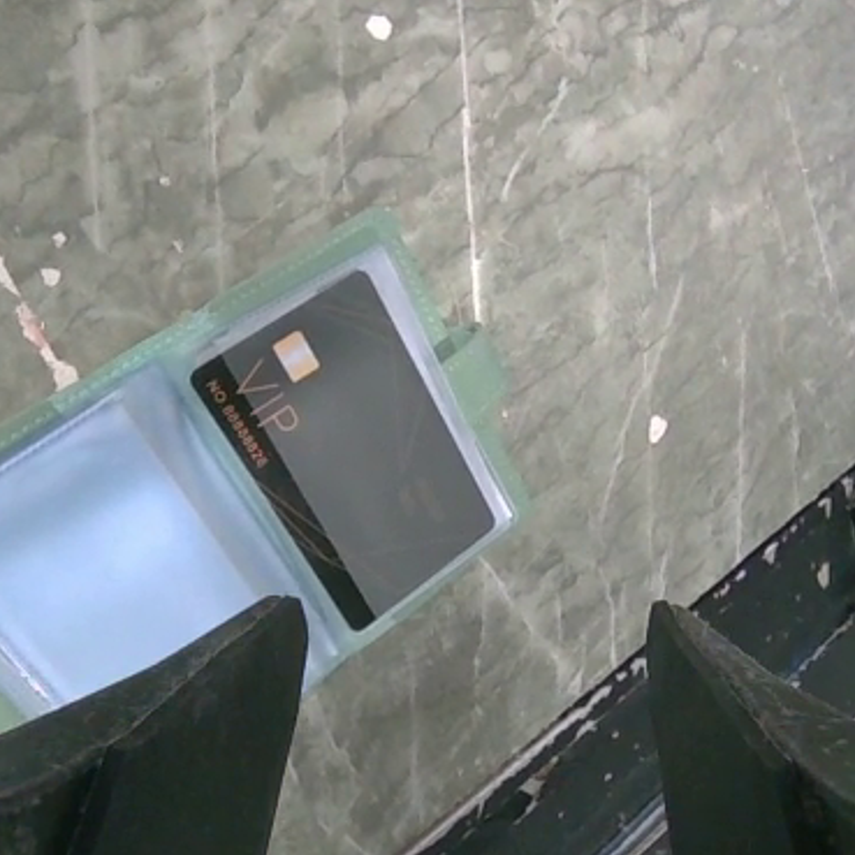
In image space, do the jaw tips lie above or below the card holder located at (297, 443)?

Below

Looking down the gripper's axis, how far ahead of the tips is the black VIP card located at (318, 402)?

92 mm

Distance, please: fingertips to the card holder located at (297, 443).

110 mm

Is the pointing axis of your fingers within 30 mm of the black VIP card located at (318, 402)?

No

